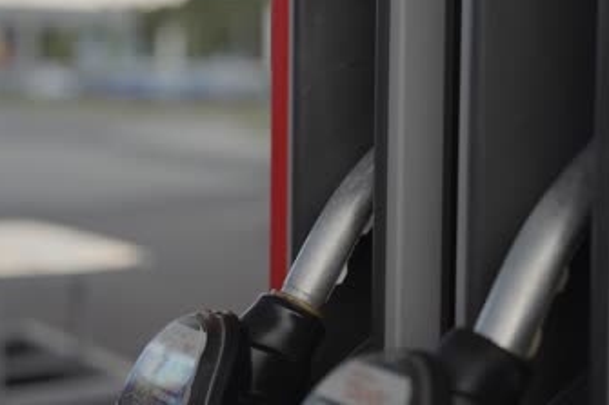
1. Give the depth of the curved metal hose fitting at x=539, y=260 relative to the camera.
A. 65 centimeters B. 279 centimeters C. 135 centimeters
C.
